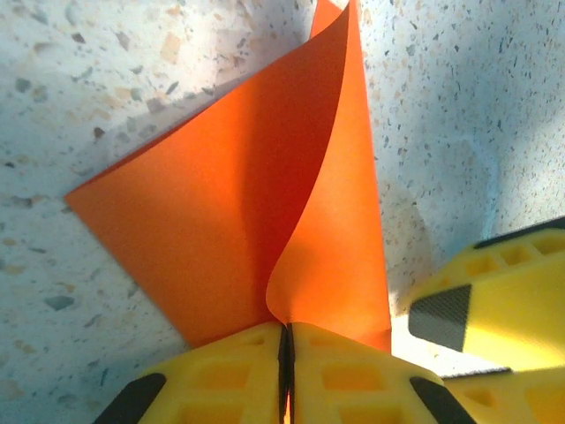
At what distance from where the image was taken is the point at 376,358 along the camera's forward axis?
69 mm

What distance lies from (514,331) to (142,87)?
135 mm

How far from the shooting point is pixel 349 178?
9.2 centimetres

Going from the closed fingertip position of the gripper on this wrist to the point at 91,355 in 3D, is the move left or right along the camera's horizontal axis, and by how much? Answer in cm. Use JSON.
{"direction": "left", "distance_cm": 3.9}

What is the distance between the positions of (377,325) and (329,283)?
0.096 ft

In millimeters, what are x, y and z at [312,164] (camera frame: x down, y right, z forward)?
(-11, 7, 84)

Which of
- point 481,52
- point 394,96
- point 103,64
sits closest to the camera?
point 103,64

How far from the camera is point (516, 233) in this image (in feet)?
0.423

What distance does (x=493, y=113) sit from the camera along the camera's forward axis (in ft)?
0.483

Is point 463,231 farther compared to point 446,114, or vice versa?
point 463,231

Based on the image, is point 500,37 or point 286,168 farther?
point 500,37

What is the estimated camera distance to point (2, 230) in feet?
0.183

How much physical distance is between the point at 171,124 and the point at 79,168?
0.019 m

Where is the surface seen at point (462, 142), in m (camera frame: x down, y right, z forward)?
(-0.027, 0.072, 0.136)

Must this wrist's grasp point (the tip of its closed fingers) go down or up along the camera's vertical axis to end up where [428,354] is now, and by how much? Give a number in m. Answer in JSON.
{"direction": "down", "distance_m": 0.028}

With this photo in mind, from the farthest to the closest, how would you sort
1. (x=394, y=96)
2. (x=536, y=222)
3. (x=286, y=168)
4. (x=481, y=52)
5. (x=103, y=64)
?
(x=536, y=222) → (x=481, y=52) → (x=394, y=96) → (x=286, y=168) → (x=103, y=64)

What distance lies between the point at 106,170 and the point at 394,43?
89 mm

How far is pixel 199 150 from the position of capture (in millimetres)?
70

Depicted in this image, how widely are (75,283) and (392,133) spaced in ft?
0.312

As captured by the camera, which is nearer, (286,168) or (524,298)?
(286,168)

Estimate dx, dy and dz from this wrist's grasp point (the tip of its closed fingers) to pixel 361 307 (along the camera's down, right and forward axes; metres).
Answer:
(-0.005, 0.023, 0.012)

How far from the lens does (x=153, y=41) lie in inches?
2.53

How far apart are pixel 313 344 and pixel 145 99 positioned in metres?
0.061

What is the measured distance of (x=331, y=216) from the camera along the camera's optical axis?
9.0cm

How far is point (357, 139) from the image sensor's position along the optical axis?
92 mm

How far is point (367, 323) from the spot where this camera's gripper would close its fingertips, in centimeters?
3.0

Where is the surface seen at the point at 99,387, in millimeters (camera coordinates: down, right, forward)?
(36, -37, 69)
